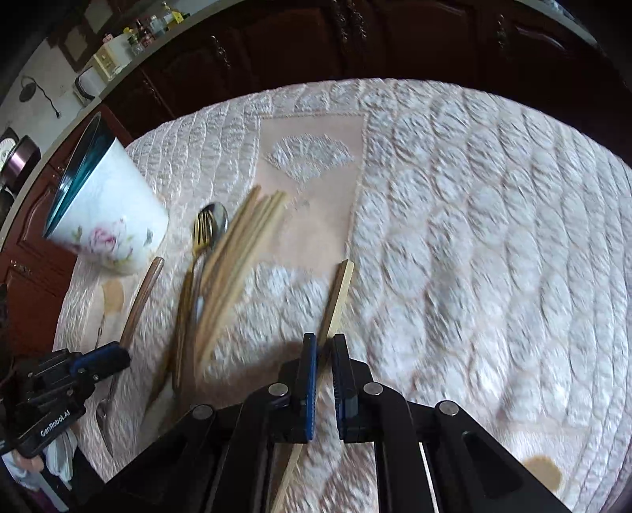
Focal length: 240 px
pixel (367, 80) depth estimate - 153 millimeters.
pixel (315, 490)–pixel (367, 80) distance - 295 millimeters.
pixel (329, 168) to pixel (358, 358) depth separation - 49 millimeters.
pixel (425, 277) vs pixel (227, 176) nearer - Pixel (425, 277).
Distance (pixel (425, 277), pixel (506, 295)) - 55 millimeters.
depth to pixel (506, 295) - 114 millimeters.
